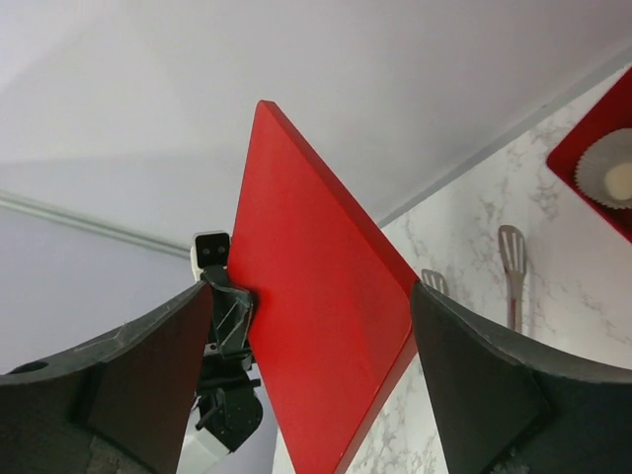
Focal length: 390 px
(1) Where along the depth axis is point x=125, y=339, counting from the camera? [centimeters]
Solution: 9 centimeters.
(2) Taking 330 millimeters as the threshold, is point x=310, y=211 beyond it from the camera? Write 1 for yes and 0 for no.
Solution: 0
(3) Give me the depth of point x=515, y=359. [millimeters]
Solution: 75 millimeters.
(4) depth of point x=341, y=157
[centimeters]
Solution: 63 centimeters.
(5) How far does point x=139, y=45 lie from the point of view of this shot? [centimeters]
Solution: 49 centimeters.
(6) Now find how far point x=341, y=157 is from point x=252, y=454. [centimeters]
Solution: 74 centimeters.
